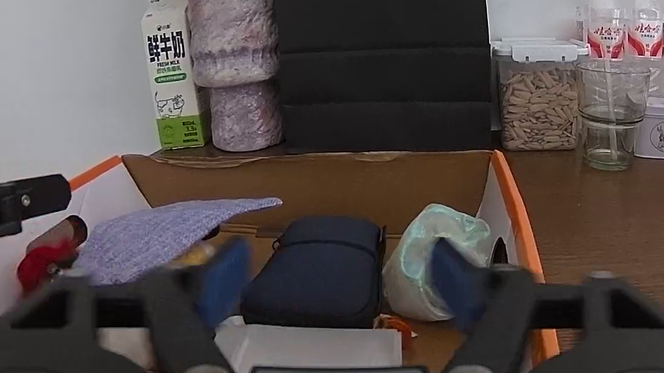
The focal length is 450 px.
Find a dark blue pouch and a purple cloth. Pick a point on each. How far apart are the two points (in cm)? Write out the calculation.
Dark blue pouch: pixel (321, 278), depth ≈ 23.0 cm
Purple cloth: pixel (126, 246), depth ≈ 22.5 cm
Difference in the image plane ≈ 10.9 cm
Depth difference = 23.0 - 22.5 = 0.5 cm
Total distance = sqrt(difference in the image plane^2 + depth difference^2) = sqrt(10.9^2 + 0.5^2) = 10.9 cm
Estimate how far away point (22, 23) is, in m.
0.807
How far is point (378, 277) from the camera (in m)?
0.248
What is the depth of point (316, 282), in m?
0.227
